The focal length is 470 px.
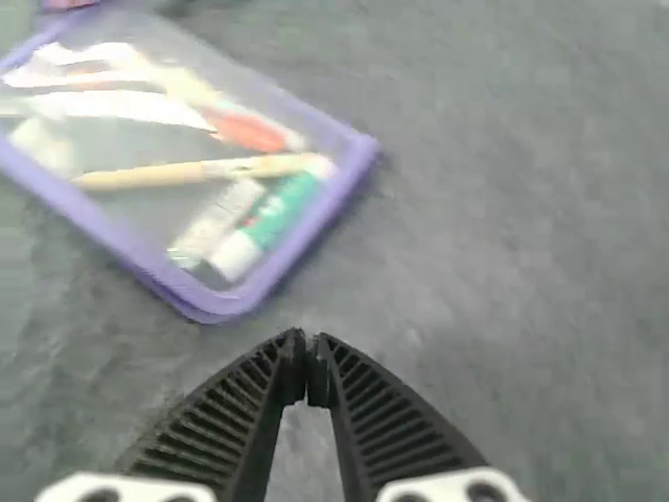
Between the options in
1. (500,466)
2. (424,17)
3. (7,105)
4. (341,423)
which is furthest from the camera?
(424,17)

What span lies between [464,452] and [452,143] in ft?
0.752

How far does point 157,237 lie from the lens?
253 millimetres

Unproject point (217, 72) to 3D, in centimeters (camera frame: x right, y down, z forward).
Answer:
(-8.0, -11.3, 29.9)

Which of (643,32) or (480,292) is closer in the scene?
(480,292)

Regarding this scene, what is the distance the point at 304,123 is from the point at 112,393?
0.591ft

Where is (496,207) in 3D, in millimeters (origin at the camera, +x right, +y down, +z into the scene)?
(87, -25, 271)

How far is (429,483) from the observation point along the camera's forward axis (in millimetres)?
78

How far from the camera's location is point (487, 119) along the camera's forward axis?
11.59 inches

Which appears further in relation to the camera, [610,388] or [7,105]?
[7,105]

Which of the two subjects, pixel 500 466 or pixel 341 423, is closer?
pixel 341 423

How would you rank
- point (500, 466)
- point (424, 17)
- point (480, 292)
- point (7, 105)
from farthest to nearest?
point (424, 17) > point (7, 105) > point (480, 292) > point (500, 466)

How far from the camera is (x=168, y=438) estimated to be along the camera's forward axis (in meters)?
0.090

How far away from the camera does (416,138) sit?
287mm

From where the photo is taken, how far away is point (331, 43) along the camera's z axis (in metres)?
0.313

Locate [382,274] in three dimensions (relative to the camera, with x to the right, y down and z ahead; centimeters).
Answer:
(2.0, 1.2, 25.3)

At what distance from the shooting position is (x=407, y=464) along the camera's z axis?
0.281ft

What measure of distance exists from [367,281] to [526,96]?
0.537 ft

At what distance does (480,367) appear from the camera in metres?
0.236

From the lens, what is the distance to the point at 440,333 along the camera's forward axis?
0.242 m

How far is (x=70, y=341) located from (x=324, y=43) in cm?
23.3

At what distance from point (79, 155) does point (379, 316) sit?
19.5cm

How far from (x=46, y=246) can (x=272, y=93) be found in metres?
0.155
